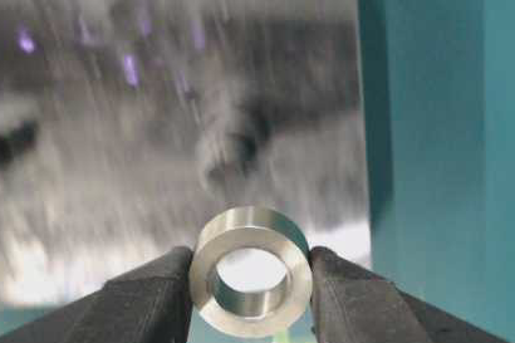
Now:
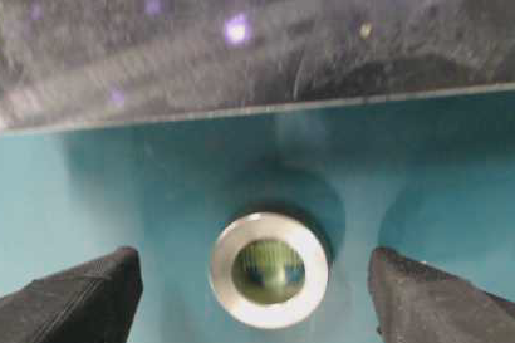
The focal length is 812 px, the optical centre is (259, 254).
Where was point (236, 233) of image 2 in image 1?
moved
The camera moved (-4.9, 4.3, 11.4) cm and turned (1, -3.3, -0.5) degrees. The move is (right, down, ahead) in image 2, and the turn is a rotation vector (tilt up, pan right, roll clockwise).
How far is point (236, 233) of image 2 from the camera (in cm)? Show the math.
Match in image 1: it moved, so can't triangulate
Depth by eye ≈ 16.3 cm
